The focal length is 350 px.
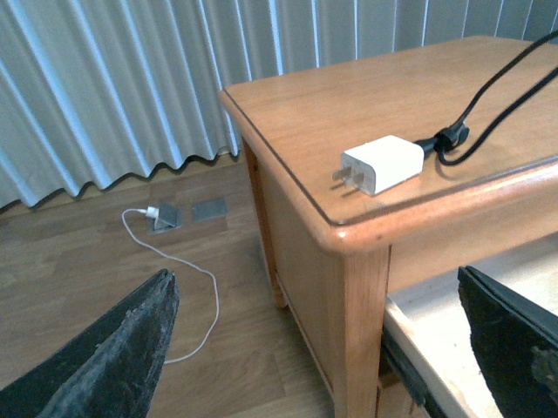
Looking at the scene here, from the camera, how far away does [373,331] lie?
0.308 m

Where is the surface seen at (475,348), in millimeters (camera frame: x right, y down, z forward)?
(52, 36, 91)

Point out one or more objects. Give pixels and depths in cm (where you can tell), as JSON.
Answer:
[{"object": "charger", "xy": [383, 163], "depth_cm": 23.4}, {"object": "black cable", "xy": [478, 94]}, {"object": "curtain", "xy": [105, 86], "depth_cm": 128.7}]

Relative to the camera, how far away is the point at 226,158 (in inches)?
66.20

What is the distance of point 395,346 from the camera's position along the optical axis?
311 millimetres

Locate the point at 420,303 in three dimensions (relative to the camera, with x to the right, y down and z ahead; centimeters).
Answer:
(16.2, 10.3, 39.5)

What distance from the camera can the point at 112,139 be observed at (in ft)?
4.715

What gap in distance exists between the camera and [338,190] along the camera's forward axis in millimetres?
256

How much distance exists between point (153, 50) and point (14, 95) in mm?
501

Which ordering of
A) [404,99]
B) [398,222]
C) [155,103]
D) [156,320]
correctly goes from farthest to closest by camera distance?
[155,103] > [404,99] > [398,222] > [156,320]

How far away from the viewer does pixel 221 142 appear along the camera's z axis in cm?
165.0

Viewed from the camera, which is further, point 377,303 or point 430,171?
point 377,303

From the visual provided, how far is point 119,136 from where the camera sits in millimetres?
1438

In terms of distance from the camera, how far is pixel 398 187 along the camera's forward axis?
0.248m

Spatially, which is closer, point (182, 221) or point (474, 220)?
point (474, 220)

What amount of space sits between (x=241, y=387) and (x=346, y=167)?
0.589 metres

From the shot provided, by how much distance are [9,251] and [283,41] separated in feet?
4.284

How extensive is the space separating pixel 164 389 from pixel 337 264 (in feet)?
1.997
